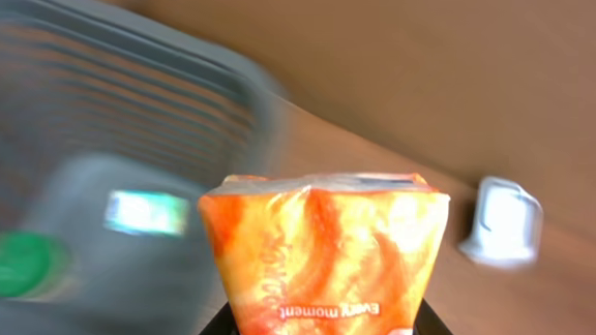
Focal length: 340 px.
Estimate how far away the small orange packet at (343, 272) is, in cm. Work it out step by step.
Physical size ≈ 4.2 cm
Edge pixels: (220, 272), (430, 272)
Apparent size = 430 - 220 = 210 px
Depth = focal length · physical size / apparent size = 340 · 4.2 / 210 = 6.8 cm
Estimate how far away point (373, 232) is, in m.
0.065
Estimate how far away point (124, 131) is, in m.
0.448
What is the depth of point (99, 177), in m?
0.475
